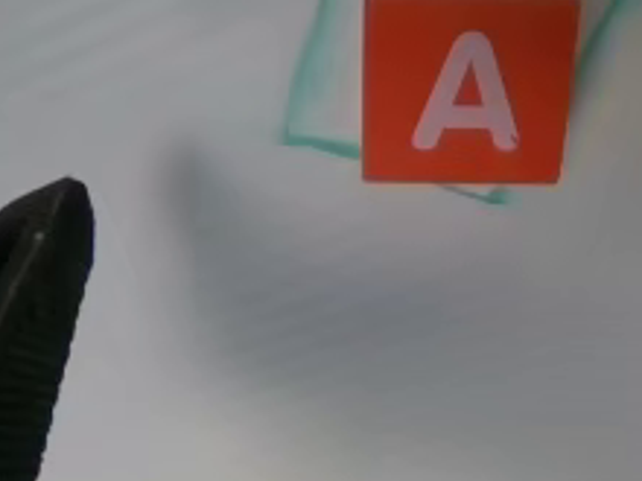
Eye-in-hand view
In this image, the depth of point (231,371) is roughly 17.8 cm.
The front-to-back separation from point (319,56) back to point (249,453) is 4.1 cm.
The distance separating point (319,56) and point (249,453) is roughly 8.3 cm.
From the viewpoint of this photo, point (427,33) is 12.9 cm away.
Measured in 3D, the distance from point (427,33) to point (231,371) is 7.9 cm.
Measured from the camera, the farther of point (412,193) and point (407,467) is point (407,467).
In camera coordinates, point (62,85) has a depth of 15.1 cm.
